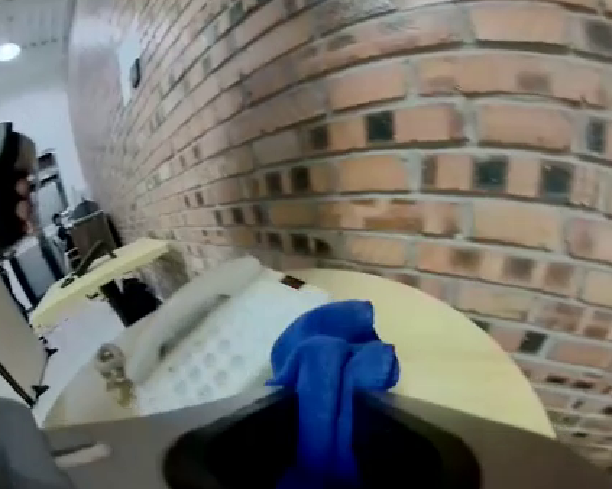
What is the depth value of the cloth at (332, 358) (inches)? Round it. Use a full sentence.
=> Seen from the camera, the cloth at (332, 358) lies at a depth of 4 inches.
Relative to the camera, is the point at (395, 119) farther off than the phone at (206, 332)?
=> yes
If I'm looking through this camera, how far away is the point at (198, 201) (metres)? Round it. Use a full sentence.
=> From the viewpoint of this photo, the point at (198, 201) is 0.64 metres away.
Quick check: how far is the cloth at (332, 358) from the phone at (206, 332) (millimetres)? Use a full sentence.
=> distance from the cloth at (332, 358) to the phone at (206, 332) is roughly 167 millimetres
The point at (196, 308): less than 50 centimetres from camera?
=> yes
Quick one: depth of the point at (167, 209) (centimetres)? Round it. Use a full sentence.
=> In camera coordinates, the point at (167, 209) has a depth of 84 centimetres.
